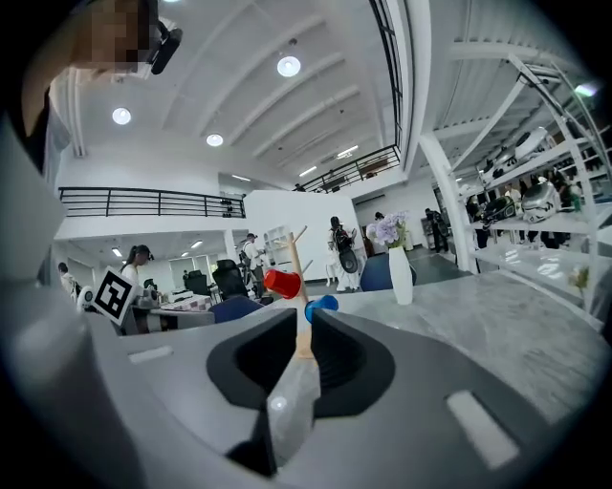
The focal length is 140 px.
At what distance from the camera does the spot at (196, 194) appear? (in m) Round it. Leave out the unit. 3.9
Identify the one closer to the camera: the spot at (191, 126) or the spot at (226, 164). spot at (191, 126)
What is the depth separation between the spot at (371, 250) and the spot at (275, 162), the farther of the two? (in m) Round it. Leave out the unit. 2.3
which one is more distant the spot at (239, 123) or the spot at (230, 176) spot at (230, 176)
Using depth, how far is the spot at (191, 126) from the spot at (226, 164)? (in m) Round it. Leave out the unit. 2.0
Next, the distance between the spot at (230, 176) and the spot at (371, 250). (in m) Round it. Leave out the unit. 6.7
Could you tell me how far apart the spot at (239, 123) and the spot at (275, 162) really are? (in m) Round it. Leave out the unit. 3.0
